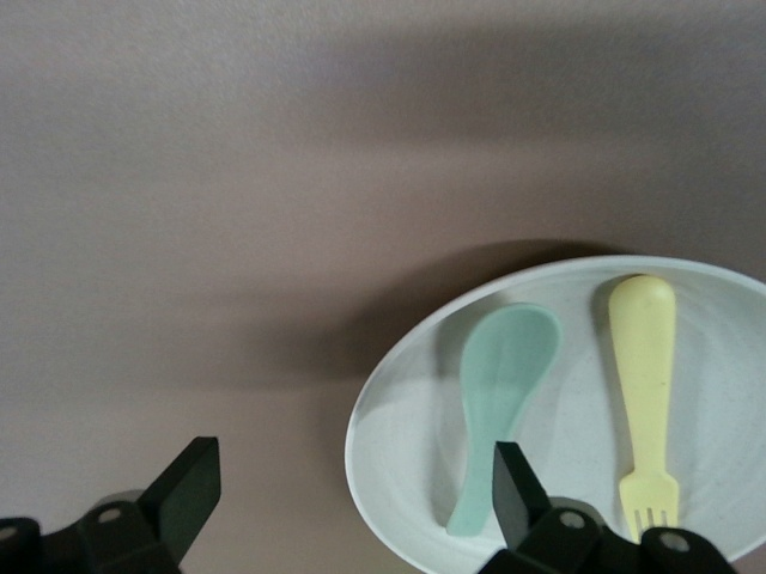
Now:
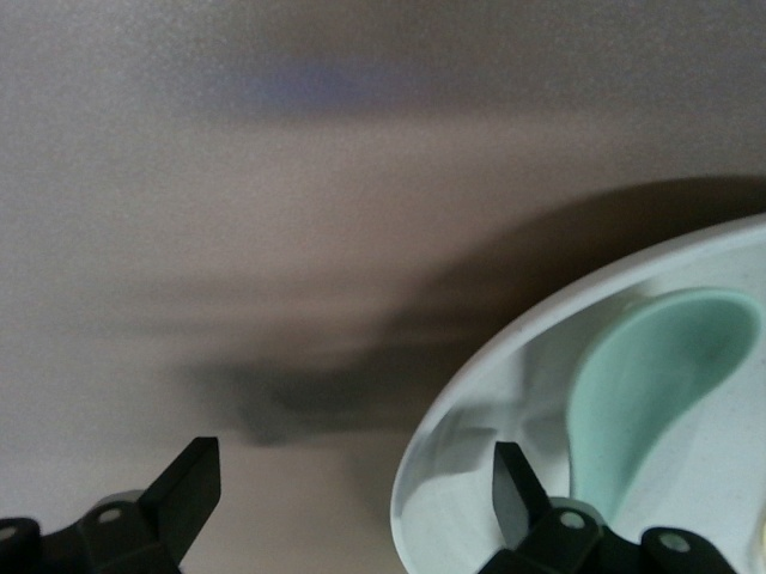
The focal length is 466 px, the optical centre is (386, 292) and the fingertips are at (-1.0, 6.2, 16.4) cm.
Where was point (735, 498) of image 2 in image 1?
[594, 462]
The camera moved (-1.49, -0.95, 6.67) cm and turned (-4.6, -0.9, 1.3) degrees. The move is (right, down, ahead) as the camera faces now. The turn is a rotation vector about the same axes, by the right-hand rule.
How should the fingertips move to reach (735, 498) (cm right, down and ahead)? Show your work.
Same point in image 1: (594, 462)
Lens distortion: small
Corrected for the turn = (594, 462) rotated by (4.6, 0.9, -1.3) degrees = (601, 417)
Disparity in x = 601 − 735 = -134 px
Pixels from centre = 601 − 386 = 215 px
Depth = (focal length × move right − pixels from centre × move ahead) / disparity = (466 × (-1.49) − 215 × 6.67) / (-134) = (-694.34 − 1434.05) / (-134) = -2128.39 / (-134) = 15.9 cm
Right of the camera ≈ 12.1 cm
Down from the camera ≈ 7.1 cm
Offset = (right, down, depth) − fingertips = (12.1, 7.1, 15.9) − (-1.0, 6.2, 16.4) = (13.1, 0.9, -0.5) cm
Is that point where the fingertips would close? no
